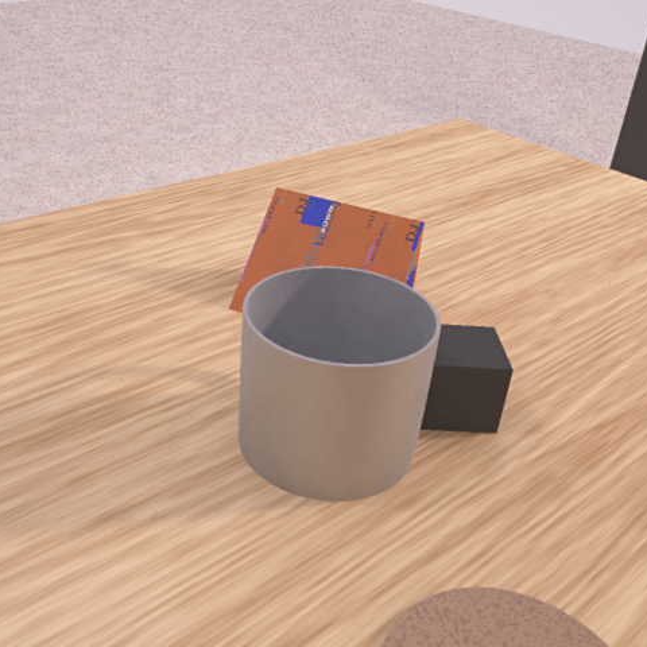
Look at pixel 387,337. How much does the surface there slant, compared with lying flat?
90°.

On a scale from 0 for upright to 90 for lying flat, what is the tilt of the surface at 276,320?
0°.

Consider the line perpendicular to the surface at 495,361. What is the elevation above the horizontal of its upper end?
88°.

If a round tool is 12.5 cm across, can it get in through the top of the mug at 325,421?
No.

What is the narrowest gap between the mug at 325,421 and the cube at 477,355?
0.6 cm.

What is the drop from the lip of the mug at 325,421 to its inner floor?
6.7 cm.

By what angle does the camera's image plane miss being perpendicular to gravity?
59°.

